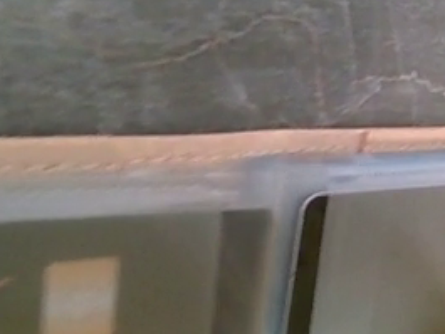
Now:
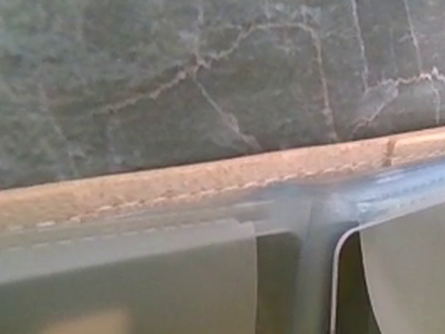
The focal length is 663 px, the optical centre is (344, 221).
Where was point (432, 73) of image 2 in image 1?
[411, 76]
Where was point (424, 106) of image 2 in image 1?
[402, 103]
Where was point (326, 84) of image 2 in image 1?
[320, 72]
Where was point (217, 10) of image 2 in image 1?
[236, 0]
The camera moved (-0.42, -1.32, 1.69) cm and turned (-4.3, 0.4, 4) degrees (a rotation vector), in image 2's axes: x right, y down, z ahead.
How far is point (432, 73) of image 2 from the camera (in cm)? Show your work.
Same point in image 1: (411, 76)
Lens distortion: small
With the camera's turn undone = (411, 76) rotated by (4.3, -0.4, -4) degrees = (395, 19)
Shift in y = 19 − 73 = -54 px
Pixels from centre = 19 − 221 = -202 px
Depth = (focal length × move down − pixels from centre × move ahead) ÷ shift = (663 × (-1.32) − (-202) × 1.69) ÷ (-54) = (-875.16 − (-341.38)) ÷ (-54) = -533.78 ÷ (-54) = 9.9 cm
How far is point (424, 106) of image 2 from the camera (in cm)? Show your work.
Same point in image 1: (402, 103)
Lens distortion: small
With the camera's turn undone = (402, 103) rotated by (4.3, -0.4, -4) degrees = (388, 47)
Shift in y = 47 − 106 = -59 px
Pixels from centre = 47 − 221 = -174 px
Depth = (focal length × move down − pixels from centre × move ahead) ÷ shift = (663 × (-1.32) − (-174) × 1.69) ÷ (-59) = (-875.16 − (-294.06)) ÷ (-59) = -581.1 ÷ (-59) = 9.8 cm
